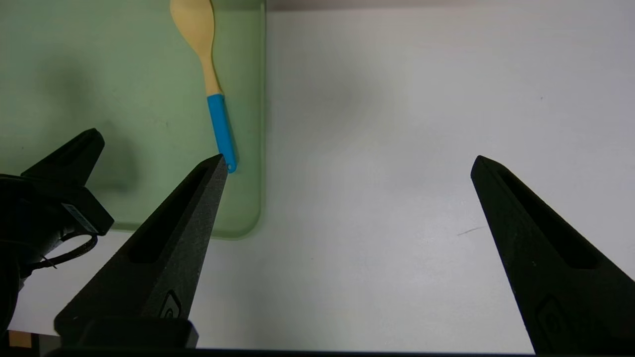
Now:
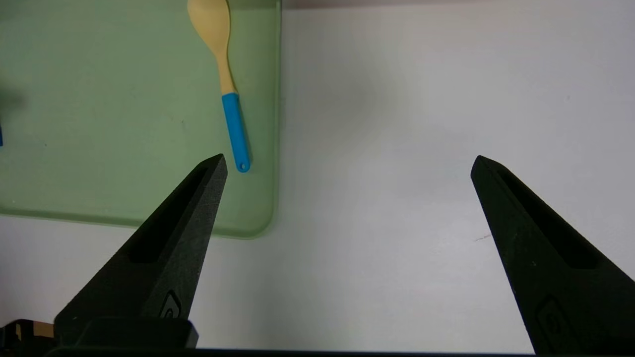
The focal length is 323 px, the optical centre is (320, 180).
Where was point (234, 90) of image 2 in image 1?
[219, 91]
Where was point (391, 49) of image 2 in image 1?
[375, 48]
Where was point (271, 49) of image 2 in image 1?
[256, 50]
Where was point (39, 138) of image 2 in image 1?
[17, 142]
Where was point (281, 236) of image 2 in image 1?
[270, 237]
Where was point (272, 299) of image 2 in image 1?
[261, 300]
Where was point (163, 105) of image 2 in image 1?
[147, 107]
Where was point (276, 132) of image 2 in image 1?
[262, 132]
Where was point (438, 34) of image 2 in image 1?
[421, 34]
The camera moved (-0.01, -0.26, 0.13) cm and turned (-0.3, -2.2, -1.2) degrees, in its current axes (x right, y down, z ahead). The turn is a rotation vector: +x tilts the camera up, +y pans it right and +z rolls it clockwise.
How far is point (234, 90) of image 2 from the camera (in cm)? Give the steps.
Match in image 1: (219, 91)
Lens distortion: small
With the camera's turn undone = (219, 91) rotated by (0.3, 2.2, 1.2) degrees = (234, 88)
Parallax in y = 88 - 90 = -2 px, too small to triangulate
Depth by eye ≈ 31.4 cm
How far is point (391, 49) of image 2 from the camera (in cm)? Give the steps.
Match in image 1: (375, 48)
Lens distortion: small
With the camera's turn undone = (375, 48) rotated by (0.3, 2.2, 1.2) degrees = (391, 46)
Parallax in y = 46 - 49 = -3 px, too small to triangulate
Depth by eye ≈ 29.2 cm
